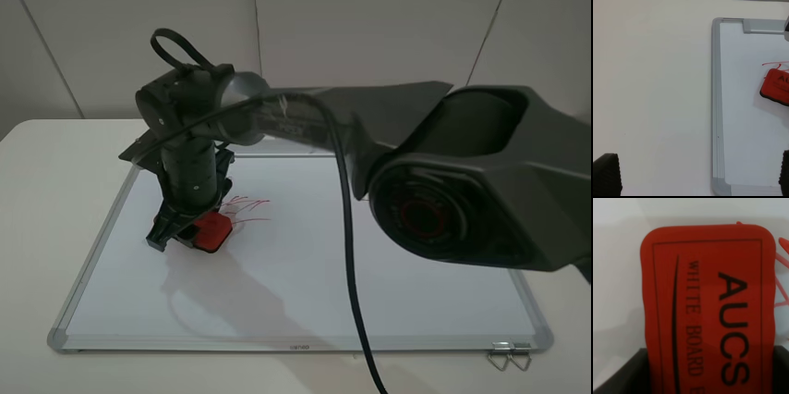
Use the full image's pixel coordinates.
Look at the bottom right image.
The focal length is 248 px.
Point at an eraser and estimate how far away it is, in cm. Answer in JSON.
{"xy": [707, 304], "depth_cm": 9.5}
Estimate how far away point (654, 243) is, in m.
0.092
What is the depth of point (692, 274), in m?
0.094
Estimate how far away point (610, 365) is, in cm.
13.2
